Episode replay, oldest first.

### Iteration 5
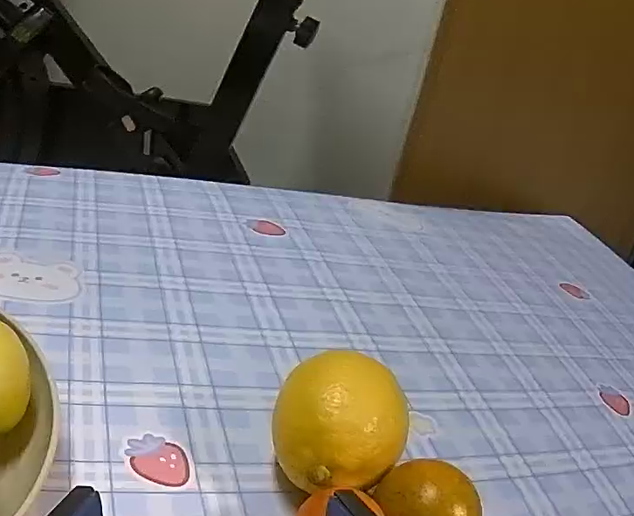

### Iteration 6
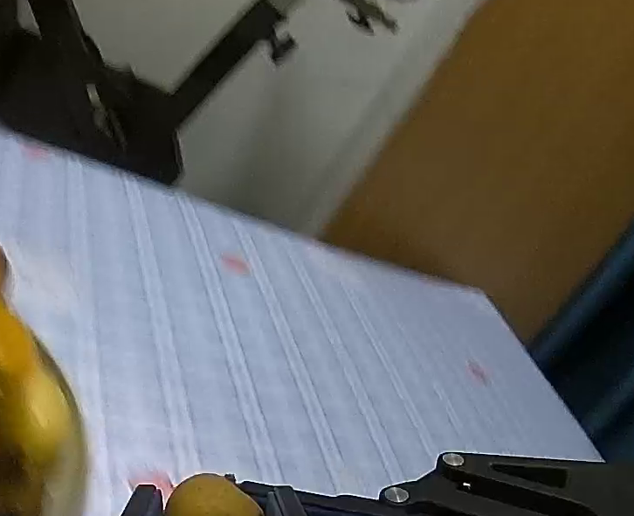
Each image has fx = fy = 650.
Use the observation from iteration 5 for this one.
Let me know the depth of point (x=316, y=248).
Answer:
Approx. 462 millimeters.
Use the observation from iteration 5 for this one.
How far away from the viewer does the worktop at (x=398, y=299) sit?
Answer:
Approx. 428 millimeters.
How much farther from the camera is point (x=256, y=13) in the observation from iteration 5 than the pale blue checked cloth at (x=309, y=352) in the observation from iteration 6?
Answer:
552 millimeters.
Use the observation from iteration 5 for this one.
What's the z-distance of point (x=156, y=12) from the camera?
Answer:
Approx. 1303 millimeters.
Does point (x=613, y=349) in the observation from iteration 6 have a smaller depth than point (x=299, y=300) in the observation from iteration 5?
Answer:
No.
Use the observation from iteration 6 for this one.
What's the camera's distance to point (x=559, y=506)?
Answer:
Approx. 182 millimeters.
